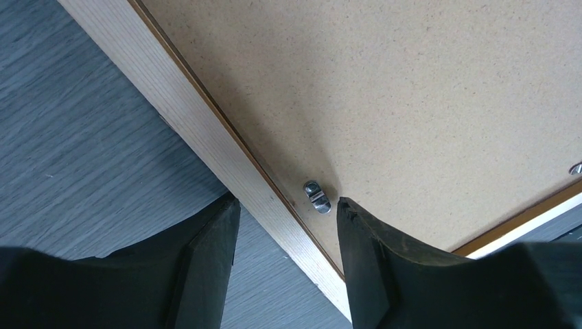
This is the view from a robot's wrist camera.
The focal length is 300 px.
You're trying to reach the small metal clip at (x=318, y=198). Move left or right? Right
